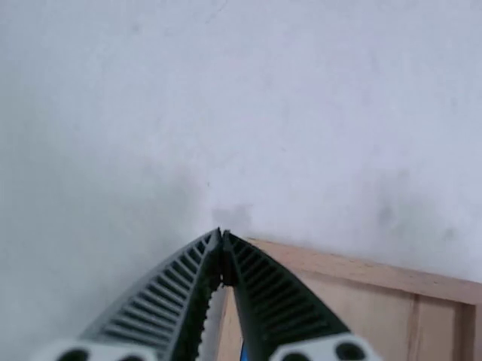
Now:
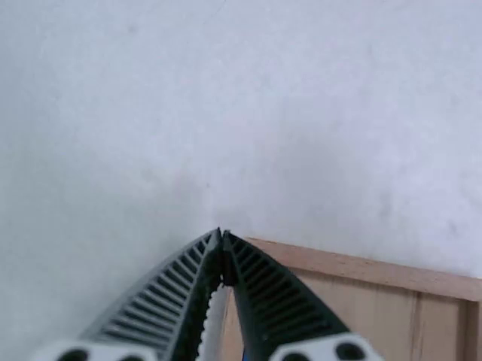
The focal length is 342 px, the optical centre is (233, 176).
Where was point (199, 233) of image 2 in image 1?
[198, 232]
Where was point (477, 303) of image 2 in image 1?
[475, 307]
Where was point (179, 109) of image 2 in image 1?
[180, 107]
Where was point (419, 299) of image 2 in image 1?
[416, 301]
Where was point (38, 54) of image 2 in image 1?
[39, 49]
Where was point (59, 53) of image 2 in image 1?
[60, 49]
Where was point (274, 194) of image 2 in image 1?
[274, 194]
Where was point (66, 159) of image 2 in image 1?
[65, 155]
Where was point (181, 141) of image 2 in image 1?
[182, 139]
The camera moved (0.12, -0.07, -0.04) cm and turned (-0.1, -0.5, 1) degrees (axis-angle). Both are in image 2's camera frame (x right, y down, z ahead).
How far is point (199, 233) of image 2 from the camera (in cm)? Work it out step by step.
Same point in image 1: (198, 232)
Lens distortion: small
Corrected for the turn = (198, 232) rotated by (0.1, 0.5, -1) degrees = (202, 232)
Disparity in x = 202 − 199 = 3 px, too small to triangulate
Depth ≈ 14.8 cm
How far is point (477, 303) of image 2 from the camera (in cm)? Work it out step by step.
Same point in image 1: (475, 307)
Lens distortion: small
Corrected for the turn = (475, 307) rotated by (0.1, 0.5, -1) degrees = (482, 303)
Disparity in x = 482 − 477 = 5 px, too small to triangulate
Depth ≈ 15.4 cm
